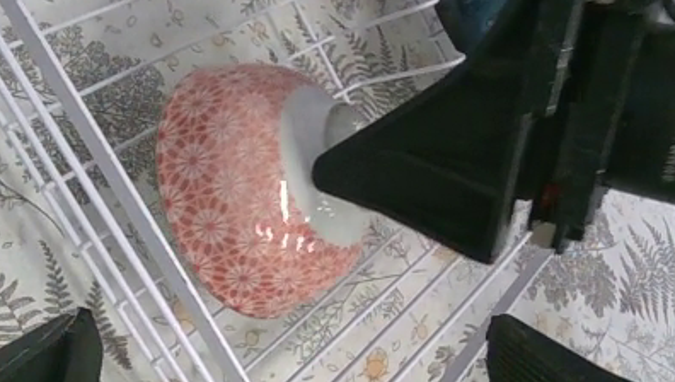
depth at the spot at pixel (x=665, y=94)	0.225 metres
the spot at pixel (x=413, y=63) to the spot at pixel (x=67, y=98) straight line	0.341 metres
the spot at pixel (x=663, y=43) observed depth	0.230 metres
